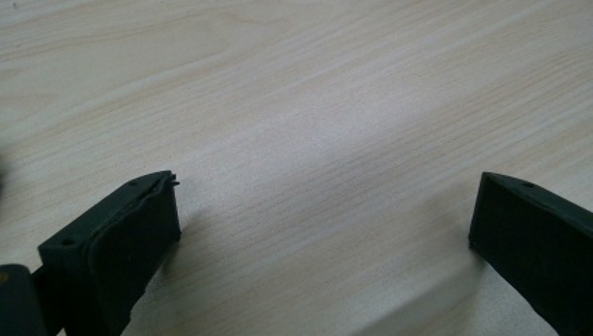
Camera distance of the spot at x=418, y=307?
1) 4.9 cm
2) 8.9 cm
2)
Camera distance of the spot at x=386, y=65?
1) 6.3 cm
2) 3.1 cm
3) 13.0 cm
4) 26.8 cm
3)
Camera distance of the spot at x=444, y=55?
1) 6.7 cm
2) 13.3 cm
2)
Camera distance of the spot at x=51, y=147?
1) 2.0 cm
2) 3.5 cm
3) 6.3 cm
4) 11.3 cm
4)
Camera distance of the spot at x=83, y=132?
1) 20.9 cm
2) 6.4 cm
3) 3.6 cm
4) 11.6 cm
4)
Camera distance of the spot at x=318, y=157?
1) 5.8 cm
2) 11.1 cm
2)
